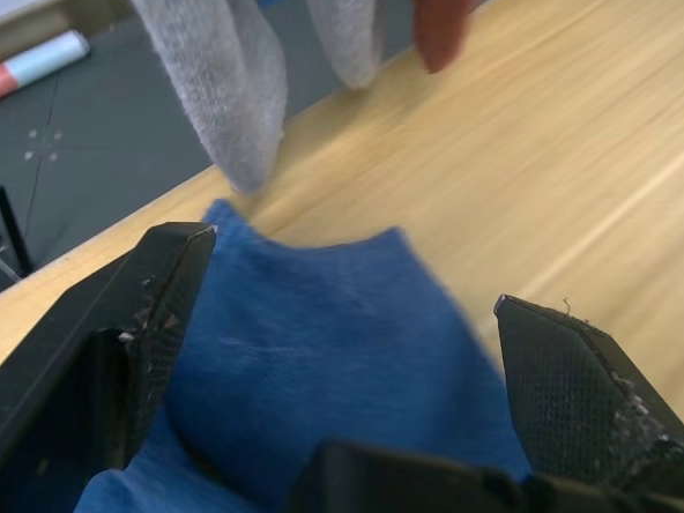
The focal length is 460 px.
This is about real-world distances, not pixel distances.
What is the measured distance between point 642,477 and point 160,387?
72 mm

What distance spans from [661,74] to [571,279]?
92 millimetres

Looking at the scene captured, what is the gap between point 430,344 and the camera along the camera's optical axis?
134mm

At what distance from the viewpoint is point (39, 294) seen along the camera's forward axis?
5.83 inches

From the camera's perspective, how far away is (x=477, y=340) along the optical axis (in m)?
0.142

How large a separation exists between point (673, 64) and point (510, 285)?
4.43 inches

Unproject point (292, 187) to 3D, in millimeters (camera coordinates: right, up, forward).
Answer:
(-18, 25, 165)

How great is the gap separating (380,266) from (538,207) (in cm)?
6.0

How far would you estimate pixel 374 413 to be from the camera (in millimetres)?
126

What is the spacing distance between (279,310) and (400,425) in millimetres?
48

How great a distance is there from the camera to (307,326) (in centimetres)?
13.5

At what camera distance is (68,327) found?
6.0cm

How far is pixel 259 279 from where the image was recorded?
14.4 cm

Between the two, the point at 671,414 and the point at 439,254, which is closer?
the point at 671,414

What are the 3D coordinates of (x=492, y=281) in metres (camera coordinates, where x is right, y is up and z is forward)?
(0.049, -0.008, 0.150)

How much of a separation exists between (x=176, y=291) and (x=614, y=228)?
0.144 meters

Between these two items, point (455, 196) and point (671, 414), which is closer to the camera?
point (671, 414)

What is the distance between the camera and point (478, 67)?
17.9 centimetres

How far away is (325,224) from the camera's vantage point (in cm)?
15.9

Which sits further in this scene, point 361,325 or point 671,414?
point 361,325

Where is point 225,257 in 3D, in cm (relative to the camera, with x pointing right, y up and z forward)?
(-3.8, 0.0, 14.8)
